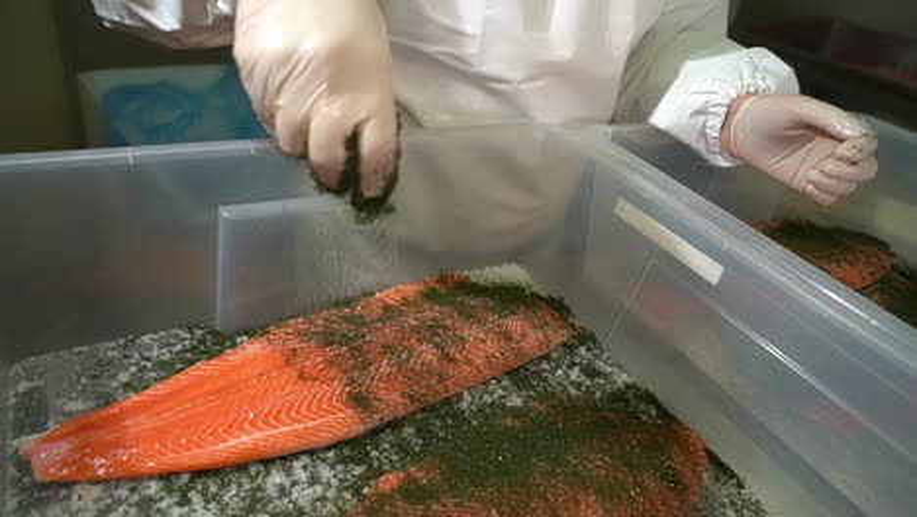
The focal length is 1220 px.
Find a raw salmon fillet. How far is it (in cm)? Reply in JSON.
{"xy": [310, 380], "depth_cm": 104.4}
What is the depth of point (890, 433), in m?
0.99
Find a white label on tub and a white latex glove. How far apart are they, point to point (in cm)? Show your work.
White label on tub: at (671, 241), depth ≈ 111.6 cm
White latex glove: at (802, 143), depth ≈ 121.6 cm
Offset across the image ≈ 17.9 cm
Depth offset = 121.6 − 111.6 = 10.0 cm
Straight-line distance = √(offset across the image² + depth offset²) = √(17.9² + 10.0²) = 20.5 cm
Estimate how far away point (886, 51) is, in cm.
153.6
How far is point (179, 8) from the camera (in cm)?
105.7
